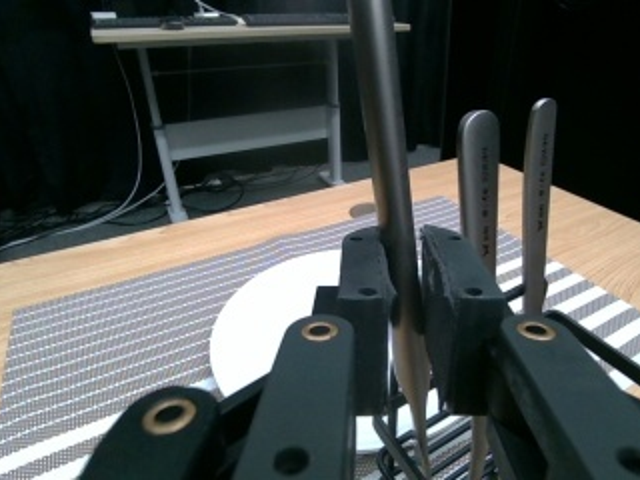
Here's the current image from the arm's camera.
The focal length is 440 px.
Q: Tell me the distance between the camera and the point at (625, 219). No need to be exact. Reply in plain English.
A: I'd say 47 centimetres.
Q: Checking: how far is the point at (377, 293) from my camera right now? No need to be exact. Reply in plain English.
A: Around 8 centimetres.
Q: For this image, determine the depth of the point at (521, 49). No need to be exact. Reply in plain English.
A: Depth: 129 centimetres.
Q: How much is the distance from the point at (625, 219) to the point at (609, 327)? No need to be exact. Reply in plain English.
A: Estimated: 22 centimetres.
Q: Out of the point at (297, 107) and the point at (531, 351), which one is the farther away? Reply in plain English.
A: The point at (297, 107) is further away.
